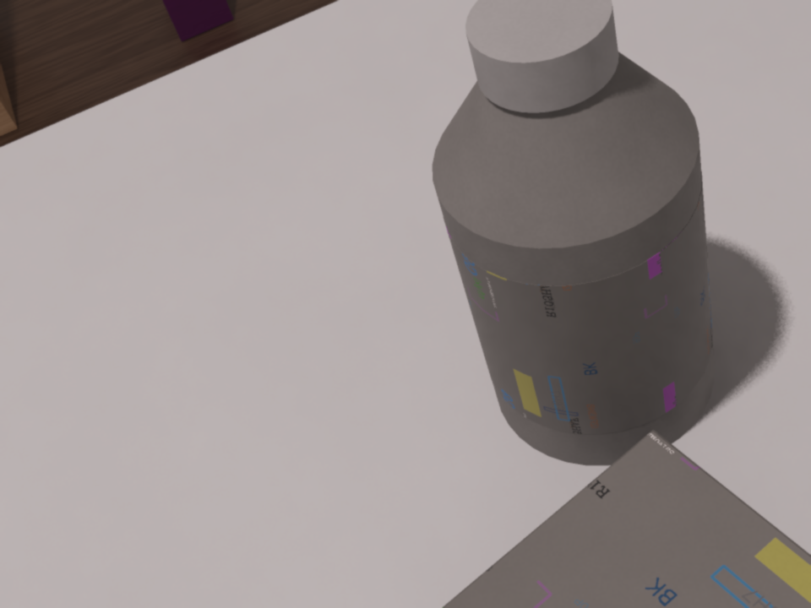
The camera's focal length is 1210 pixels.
Is the bottle near 579,231 less than 200 mm from the camera?
A: No
B: Yes
A
Depth-wise, the spot at 524,71 or the spot at 559,336: which comes first?
A: the spot at 524,71
B: the spot at 559,336
A
Is the spot at 510,104 farther from the camera than the spot at 219,480, or is it the other way around?
A: the spot at 219,480
B: the spot at 510,104
A
Now determine: the spot at 628,415 or the spot at 630,180, which is farther from the camera?
A: the spot at 630,180
B: the spot at 628,415
B
